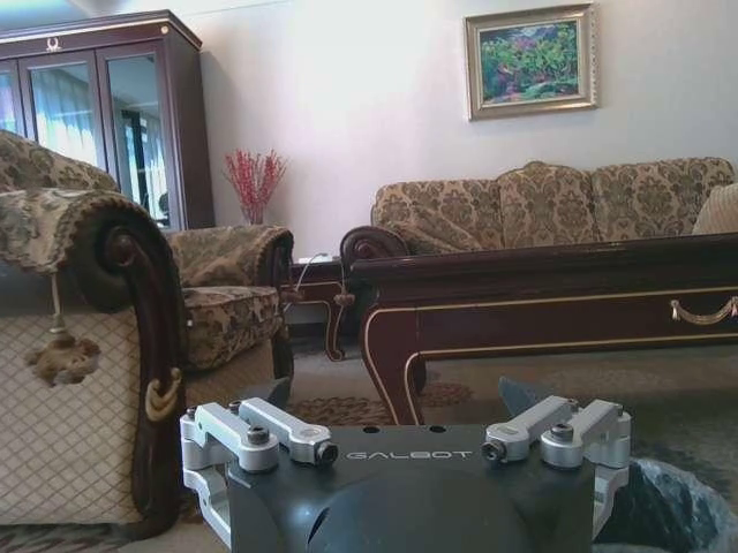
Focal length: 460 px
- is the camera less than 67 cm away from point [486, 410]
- no
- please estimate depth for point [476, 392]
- Roughly 161.9 cm.
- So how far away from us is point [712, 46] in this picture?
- About 272.8 cm from the camera.
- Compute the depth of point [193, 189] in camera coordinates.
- Approximately 283.8 cm.
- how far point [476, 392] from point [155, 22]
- Just about 271.1 cm.
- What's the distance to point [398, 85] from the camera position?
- Point [398, 85] sits about 293.8 cm away.
